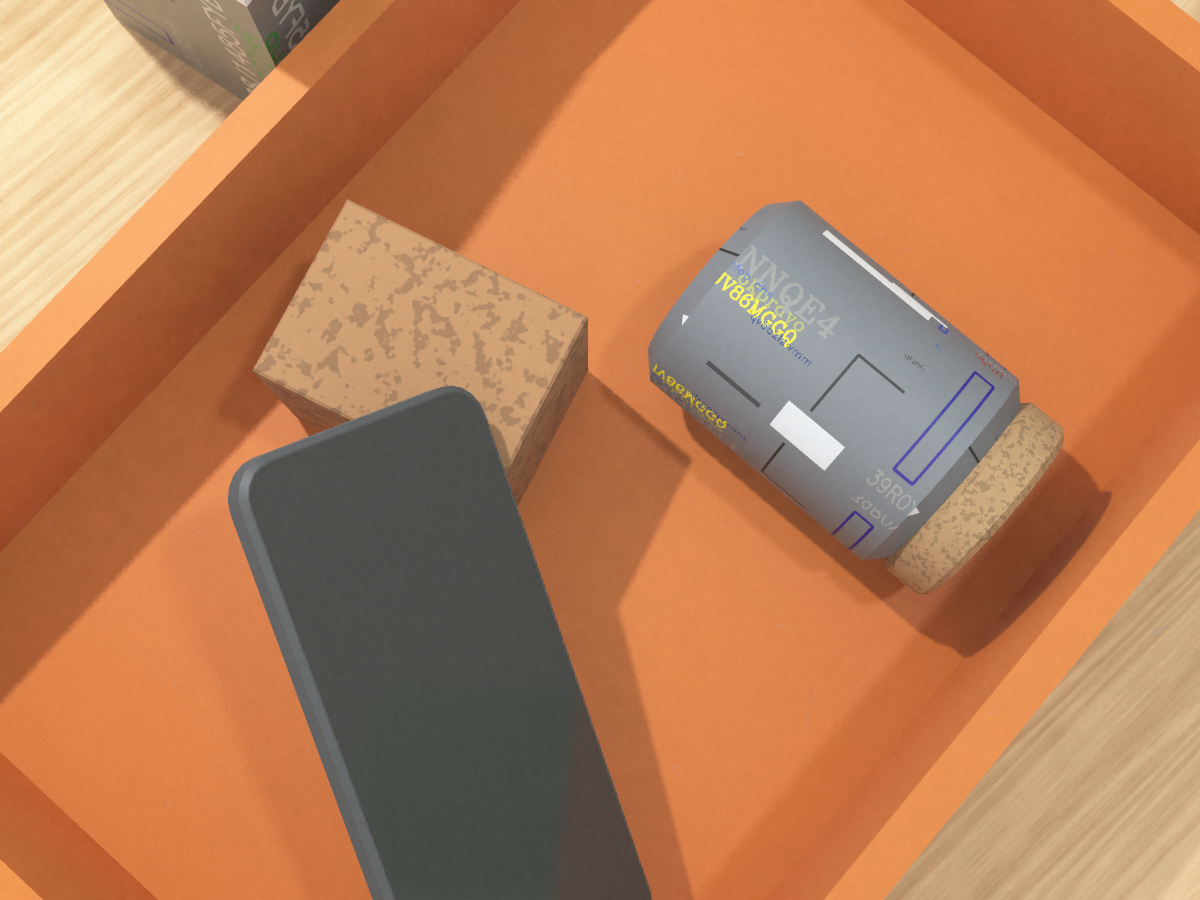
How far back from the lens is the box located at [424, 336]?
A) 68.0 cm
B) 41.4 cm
B) 41.4 cm

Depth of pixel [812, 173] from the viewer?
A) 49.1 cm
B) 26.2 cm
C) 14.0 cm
A) 49.1 cm

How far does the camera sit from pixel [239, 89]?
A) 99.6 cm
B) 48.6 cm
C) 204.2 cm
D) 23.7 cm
B) 48.6 cm

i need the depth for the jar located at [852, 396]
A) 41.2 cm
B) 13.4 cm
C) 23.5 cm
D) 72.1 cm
A) 41.2 cm

